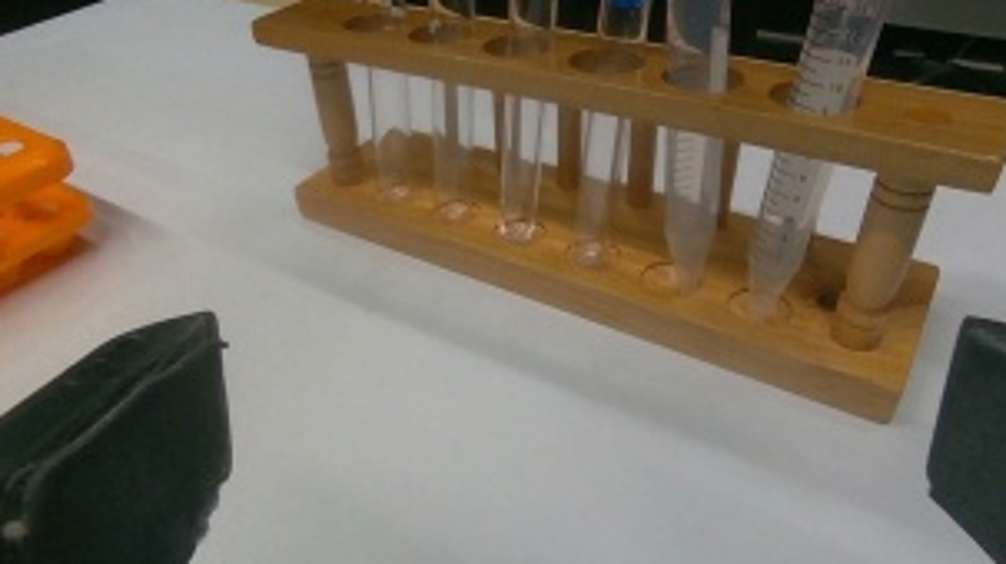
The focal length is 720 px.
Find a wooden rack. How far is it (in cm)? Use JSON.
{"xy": [927, 137], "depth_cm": 16.7}
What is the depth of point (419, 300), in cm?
26.7
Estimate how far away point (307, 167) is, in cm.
35.2
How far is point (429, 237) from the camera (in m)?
0.277
